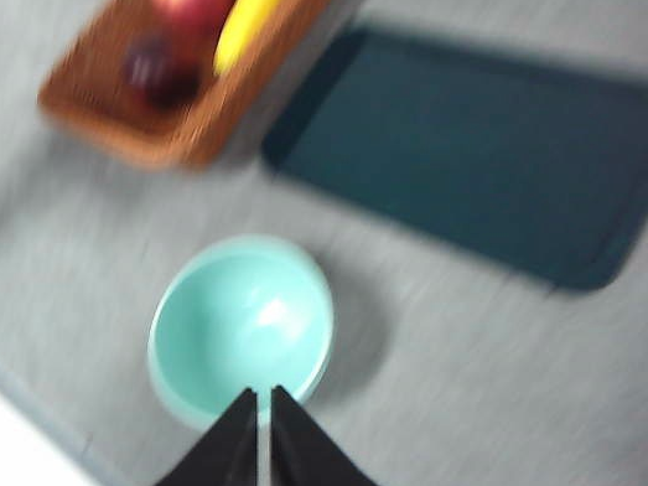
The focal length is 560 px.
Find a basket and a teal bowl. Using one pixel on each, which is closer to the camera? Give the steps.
Basket: pixel (84, 96), depth ≈ 52.2 cm
Teal bowl: pixel (244, 319), depth ≈ 39.4 cm
Comparison: 39.4 < 52.2
Answer: teal bowl
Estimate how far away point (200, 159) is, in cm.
45.7
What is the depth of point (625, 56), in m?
0.38
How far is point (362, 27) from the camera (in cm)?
46.6
